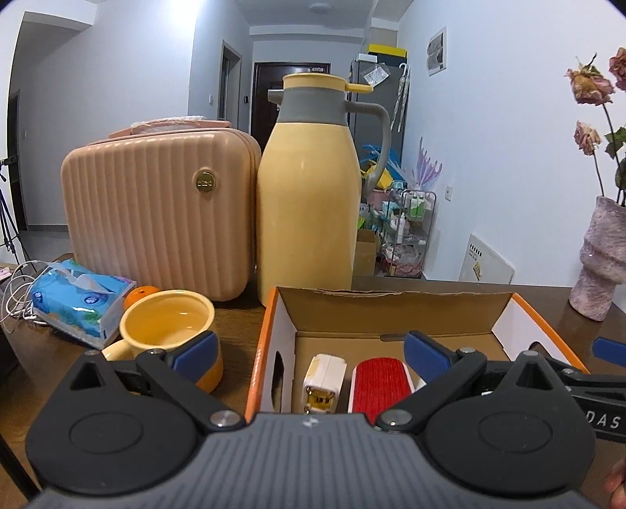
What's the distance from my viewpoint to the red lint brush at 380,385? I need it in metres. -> 0.228 metres
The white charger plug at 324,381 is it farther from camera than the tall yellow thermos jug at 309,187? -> No
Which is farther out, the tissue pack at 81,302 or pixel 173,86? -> Pixel 173,86
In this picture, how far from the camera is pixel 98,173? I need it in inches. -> 12.0 inches
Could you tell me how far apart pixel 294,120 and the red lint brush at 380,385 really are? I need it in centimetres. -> 29.8 centimetres
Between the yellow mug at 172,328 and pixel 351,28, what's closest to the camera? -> The yellow mug at 172,328
